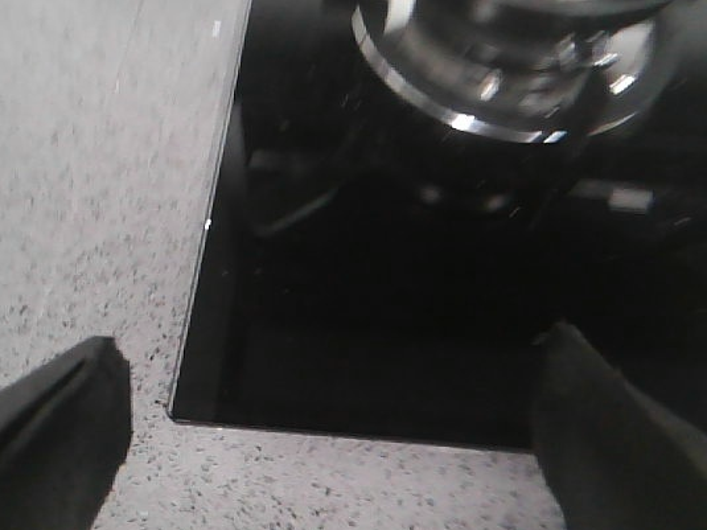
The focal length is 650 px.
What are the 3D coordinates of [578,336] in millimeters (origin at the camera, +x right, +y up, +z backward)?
(35, -11, -102)

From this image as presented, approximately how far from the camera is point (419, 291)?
28.1 centimetres

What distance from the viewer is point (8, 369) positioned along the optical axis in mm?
256

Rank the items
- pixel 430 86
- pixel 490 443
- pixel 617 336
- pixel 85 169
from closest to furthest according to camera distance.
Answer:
pixel 490 443, pixel 617 336, pixel 85 169, pixel 430 86

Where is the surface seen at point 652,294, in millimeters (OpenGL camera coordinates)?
(131, -13, -288)

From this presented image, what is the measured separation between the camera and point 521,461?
25.3 cm

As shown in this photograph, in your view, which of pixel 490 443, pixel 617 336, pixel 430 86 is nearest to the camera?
pixel 490 443

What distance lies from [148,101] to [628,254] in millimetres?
243

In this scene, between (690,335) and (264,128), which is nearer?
(690,335)

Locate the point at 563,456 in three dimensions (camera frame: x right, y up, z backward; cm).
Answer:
(3.2, -2.9, -10.0)

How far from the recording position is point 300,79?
0.336 metres

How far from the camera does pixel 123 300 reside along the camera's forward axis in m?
0.273

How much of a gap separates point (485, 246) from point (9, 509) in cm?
24.4

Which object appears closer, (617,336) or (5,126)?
(617,336)

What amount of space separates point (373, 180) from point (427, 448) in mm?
125

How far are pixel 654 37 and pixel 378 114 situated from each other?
163 mm

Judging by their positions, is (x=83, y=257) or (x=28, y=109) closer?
(x=83, y=257)

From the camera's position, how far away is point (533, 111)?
0.321m

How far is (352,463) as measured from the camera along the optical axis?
248mm

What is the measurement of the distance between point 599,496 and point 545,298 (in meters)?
0.201

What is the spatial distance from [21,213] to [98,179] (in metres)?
0.036

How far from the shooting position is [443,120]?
0.323 m

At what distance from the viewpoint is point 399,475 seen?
0.812 feet
